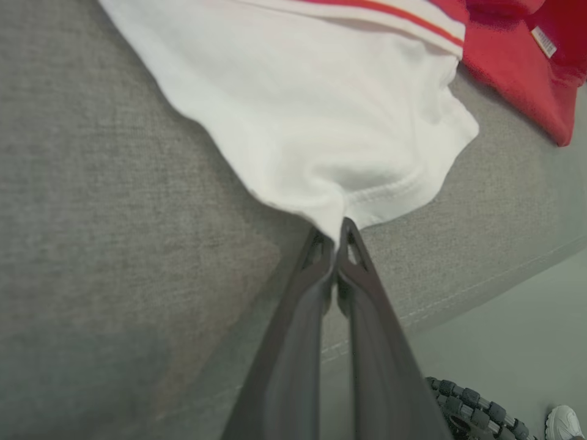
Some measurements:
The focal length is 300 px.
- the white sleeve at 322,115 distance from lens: 11 cm
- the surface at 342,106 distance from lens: 11 cm
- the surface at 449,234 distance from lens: 16 cm
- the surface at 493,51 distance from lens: 17 cm
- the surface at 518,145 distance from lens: 20 cm
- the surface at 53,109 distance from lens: 8 cm
